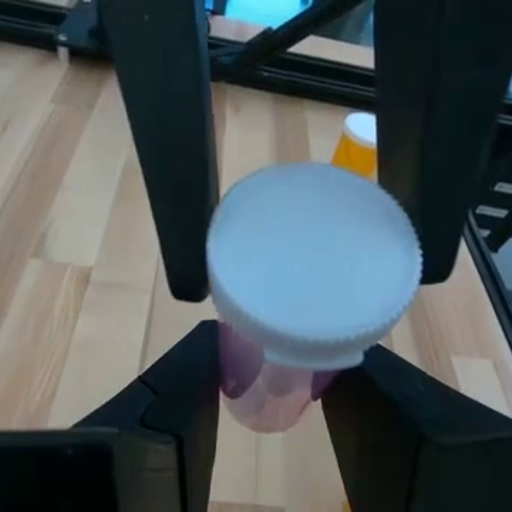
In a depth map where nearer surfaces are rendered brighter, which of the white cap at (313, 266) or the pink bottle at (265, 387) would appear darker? The pink bottle
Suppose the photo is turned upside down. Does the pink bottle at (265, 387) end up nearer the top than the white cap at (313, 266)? Yes
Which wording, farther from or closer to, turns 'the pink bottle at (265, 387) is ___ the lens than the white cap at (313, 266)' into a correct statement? Farther from
